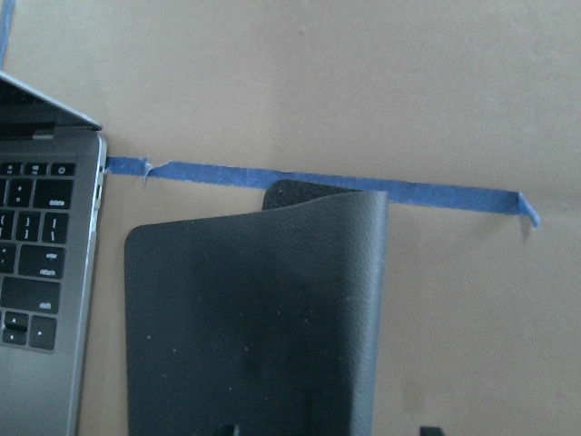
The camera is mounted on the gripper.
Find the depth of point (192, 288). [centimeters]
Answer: 20.8 cm
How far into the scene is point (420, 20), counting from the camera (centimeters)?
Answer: 19.2 cm
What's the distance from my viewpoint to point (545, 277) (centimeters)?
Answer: 16.7 cm
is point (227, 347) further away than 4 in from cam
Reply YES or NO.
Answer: YES
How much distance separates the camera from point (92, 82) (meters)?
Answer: 0.241 m
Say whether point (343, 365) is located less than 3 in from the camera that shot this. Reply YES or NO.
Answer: NO
